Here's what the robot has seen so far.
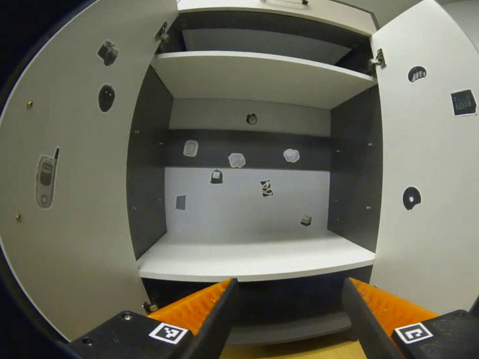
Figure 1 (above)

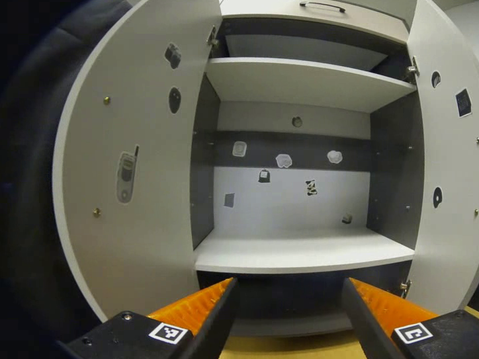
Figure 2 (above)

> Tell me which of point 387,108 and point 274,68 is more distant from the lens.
Point 387,108 lies farther out.
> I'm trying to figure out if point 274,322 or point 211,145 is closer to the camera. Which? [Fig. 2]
Point 274,322, I think.
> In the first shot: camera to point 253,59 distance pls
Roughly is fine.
Its depth is about 36cm.
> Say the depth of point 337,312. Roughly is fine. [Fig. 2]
Estimated at 37cm.
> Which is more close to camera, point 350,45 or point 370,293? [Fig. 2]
That's point 370,293.
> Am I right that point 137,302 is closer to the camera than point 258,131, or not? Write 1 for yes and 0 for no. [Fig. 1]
1
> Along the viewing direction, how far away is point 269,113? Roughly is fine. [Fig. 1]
59cm, roughly.
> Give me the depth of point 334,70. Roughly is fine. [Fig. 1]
About 36cm from the camera.
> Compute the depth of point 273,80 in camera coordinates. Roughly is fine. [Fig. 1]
It's 45cm away.
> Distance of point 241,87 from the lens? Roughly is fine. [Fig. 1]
Estimated at 50cm.
